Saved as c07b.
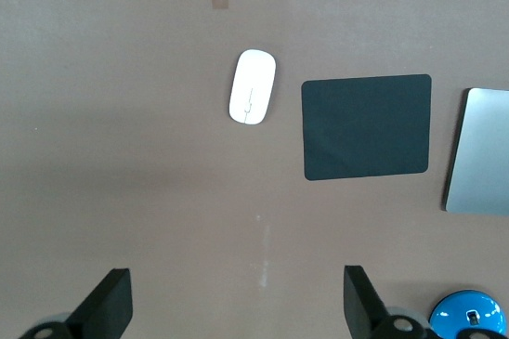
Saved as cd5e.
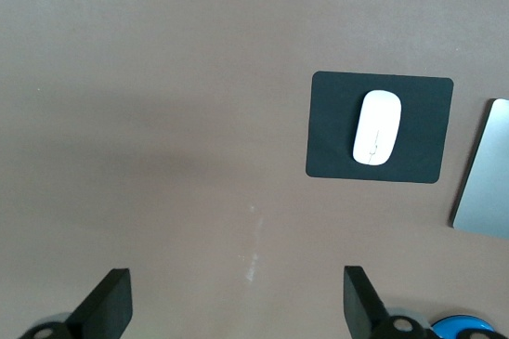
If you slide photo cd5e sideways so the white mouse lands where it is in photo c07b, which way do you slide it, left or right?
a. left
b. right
a.
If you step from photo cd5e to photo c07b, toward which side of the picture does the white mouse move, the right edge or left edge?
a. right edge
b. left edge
b.
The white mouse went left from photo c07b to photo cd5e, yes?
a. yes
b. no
b.
